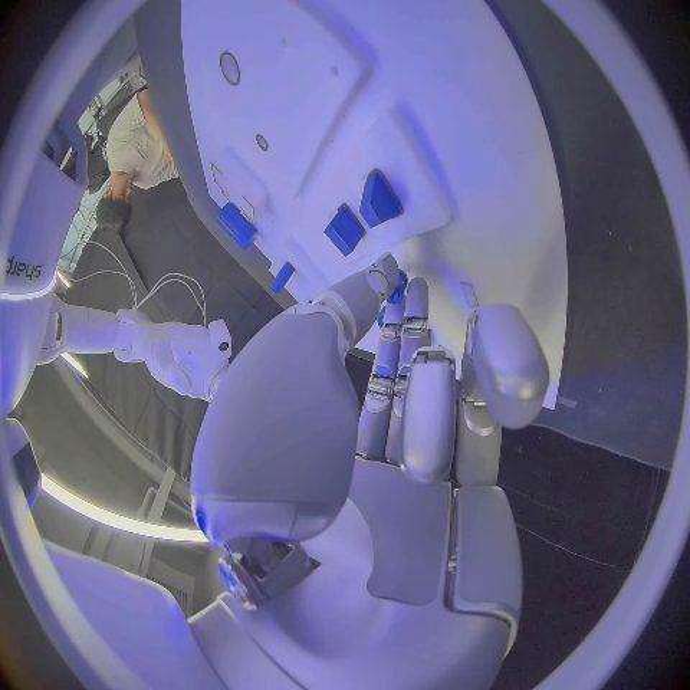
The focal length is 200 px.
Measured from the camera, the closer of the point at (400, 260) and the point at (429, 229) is the point at (429, 229).
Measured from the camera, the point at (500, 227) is 2.7 in away.
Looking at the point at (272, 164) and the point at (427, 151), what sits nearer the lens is the point at (427, 151).
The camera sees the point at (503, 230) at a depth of 2.7 in.
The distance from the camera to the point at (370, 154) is 3.1 in.
